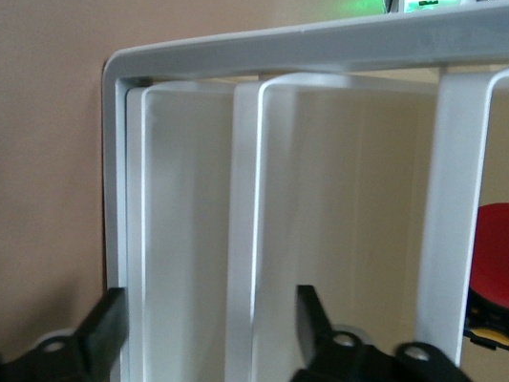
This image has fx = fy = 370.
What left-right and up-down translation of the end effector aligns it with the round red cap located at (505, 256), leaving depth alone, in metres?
right: 0.099 meters, up: 0.035 meters

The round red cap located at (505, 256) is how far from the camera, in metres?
~0.121 meters

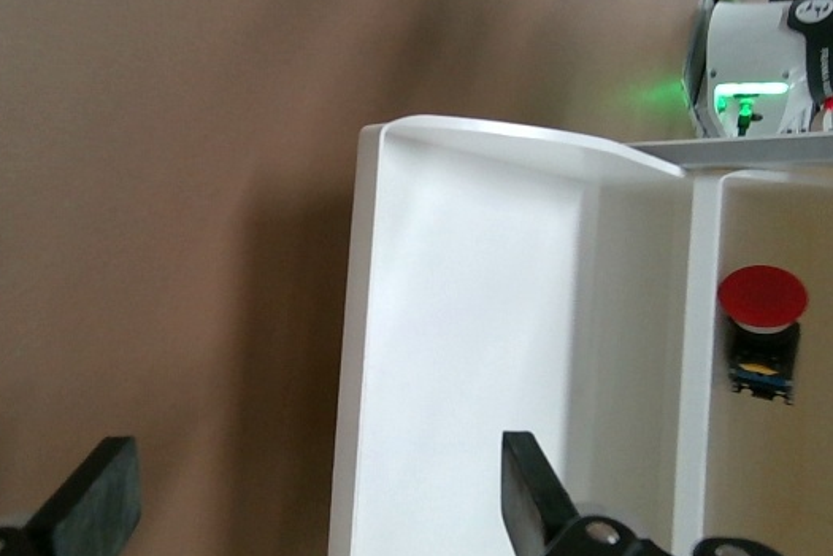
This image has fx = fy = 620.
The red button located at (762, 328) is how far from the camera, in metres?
~0.295 meters

